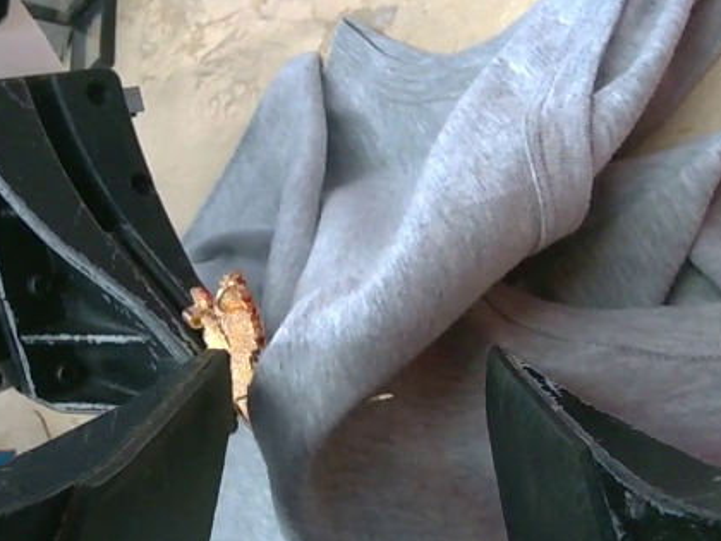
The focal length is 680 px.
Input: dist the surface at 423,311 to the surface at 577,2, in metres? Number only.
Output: 0.097
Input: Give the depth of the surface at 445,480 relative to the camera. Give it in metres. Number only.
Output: 0.160
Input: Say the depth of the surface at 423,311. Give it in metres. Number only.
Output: 0.148
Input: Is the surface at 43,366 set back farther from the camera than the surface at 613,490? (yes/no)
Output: Yes.
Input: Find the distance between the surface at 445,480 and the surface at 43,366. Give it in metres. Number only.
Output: 0.132
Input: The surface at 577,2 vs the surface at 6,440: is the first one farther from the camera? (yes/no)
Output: No.
